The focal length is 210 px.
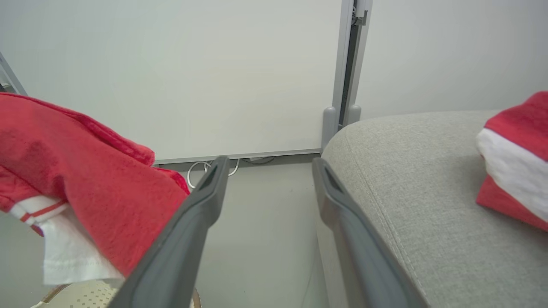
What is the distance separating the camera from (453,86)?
2.085ft

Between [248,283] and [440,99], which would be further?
[440,99]

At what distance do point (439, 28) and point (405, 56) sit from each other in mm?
102

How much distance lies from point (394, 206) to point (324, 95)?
0.488 meters

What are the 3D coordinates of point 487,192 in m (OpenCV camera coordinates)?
(0.197, 0.038, 0.182)

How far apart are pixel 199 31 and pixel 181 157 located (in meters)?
0.437

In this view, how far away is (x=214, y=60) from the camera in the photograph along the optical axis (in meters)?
0.582

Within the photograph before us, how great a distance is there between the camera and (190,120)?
0.687 m

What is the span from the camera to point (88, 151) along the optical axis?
170 millimetres

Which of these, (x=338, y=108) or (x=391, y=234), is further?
(x=338, y=108)

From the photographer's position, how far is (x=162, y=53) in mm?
565

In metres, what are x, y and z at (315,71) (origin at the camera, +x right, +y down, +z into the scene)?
(0.122, -0.233, 0.607)

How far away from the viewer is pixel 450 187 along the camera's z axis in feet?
0.710

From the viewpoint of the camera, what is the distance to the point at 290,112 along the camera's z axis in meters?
0.680

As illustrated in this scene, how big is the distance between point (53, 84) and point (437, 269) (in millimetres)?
965

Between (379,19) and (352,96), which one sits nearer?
(379,19)

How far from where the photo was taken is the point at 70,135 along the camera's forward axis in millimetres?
166
